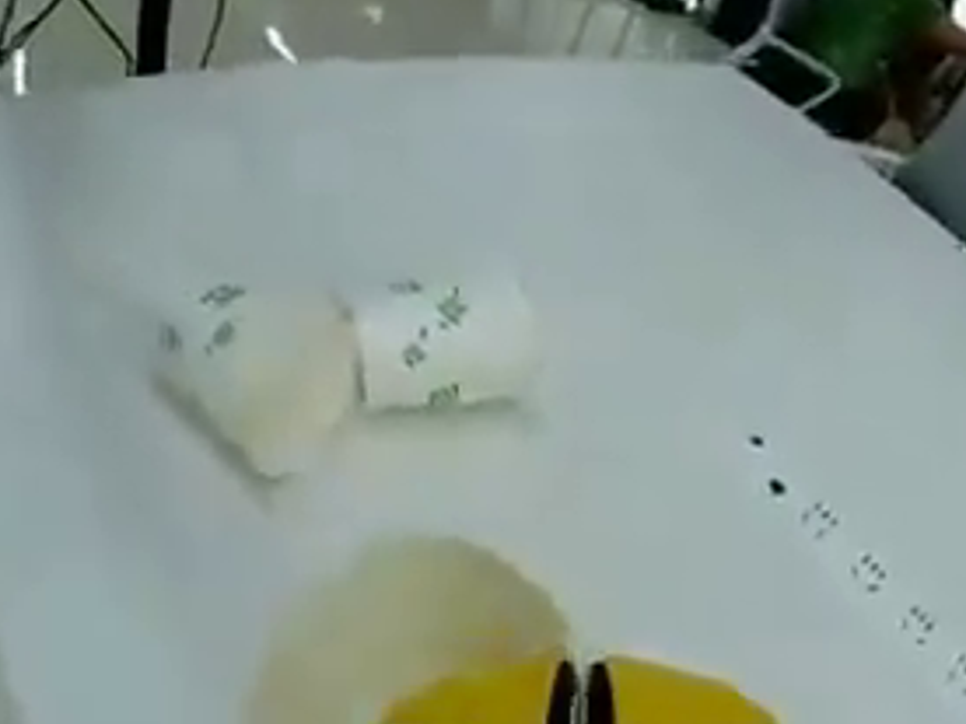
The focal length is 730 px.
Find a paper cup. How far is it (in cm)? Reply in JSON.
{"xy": [442, 341], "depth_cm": 32.2}
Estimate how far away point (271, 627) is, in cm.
23.9
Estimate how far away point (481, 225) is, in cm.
49.5
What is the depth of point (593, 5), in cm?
365.3
